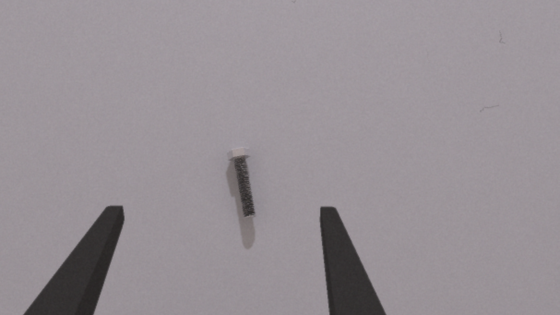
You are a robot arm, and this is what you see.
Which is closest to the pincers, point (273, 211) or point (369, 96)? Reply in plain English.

The jaws are nearer to one of point (273, 211) and point (369, 96), namely point (273, 211).

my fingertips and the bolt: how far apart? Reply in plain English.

Straight-line range from the fingertips to the bolt: 11.9 centimetres.

